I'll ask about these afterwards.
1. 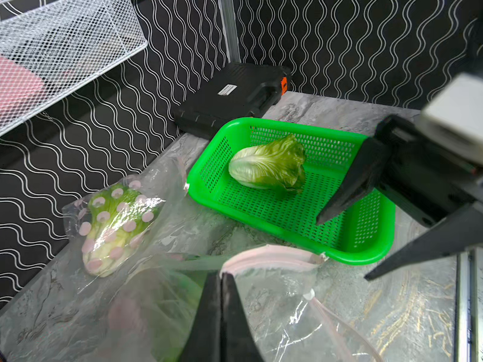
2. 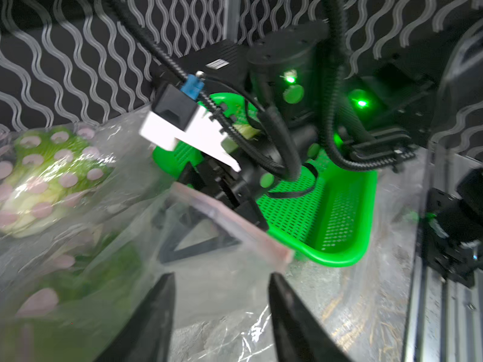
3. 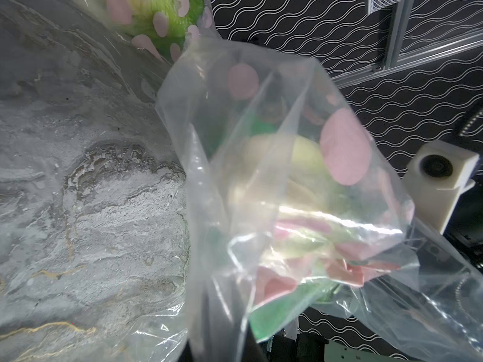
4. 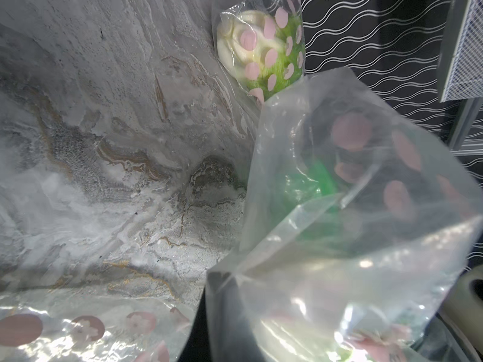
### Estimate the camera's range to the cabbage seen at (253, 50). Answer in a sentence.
In this image, the depth of the cabbage seen at (253, 50) is roughly 29.2 cm.

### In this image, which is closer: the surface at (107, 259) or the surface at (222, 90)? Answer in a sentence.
Depth-wise, of the surface at (107, 259) and the surface at (222, 90), the nearer is the surface at (107, 259).

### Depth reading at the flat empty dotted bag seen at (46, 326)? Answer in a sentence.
From the lens, the flat empty dotted bag seen at (46, 326) is about 15.3 cm away.

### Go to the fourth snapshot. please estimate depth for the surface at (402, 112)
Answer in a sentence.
The range from the camera to the surface at (402, 112) is 69.0 cm.

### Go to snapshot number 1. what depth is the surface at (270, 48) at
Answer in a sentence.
From the lens, the surface at (270, 48) is about 75.1 cm away.

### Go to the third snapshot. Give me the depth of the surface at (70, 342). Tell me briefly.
The surface at (70, 342) is at a depth of 18.8 cm.

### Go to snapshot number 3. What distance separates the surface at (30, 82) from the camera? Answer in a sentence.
From the lens, the surface at (30, 82) is about 17.0 cm away.

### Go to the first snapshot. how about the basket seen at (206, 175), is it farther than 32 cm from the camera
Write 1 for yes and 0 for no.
1

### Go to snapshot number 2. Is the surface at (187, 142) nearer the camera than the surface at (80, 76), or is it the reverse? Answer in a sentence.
Comparing how far the surface at (187, 142) and the surface at (80, 76) are from the camera, the nearer is the surface at (187, 142).

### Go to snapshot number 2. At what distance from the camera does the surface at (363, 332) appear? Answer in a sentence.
In camera coordinates, the surface at (363, 332) has a depth of 32.1 cm.

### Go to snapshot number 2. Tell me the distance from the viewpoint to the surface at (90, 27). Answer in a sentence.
Measured from the camera, the surface at (90, 27) is 40.9 cm away.

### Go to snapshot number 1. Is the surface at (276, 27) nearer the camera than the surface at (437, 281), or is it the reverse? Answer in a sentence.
Of the surface at (276, 27) and the surface at (437, 281), the shallower in depth is the surface at (437, 281).

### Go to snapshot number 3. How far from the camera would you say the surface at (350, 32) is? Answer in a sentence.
The distance between the camera and the surface at (350, 32) comes out to 59.7 cm.

